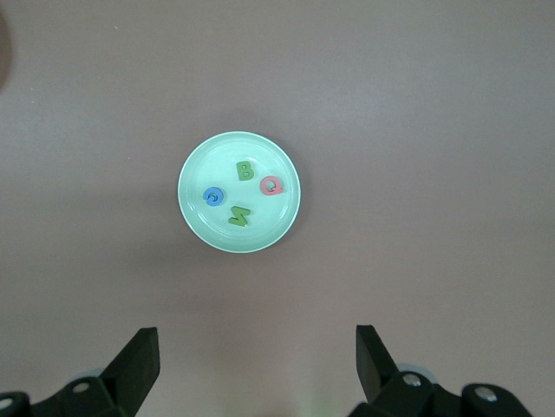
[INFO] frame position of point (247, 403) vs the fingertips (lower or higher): lower
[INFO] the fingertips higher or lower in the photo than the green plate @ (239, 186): lower
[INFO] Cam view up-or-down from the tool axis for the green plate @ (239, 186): up
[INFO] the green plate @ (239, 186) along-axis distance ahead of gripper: 16 inches
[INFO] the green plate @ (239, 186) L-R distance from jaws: left 2 inches
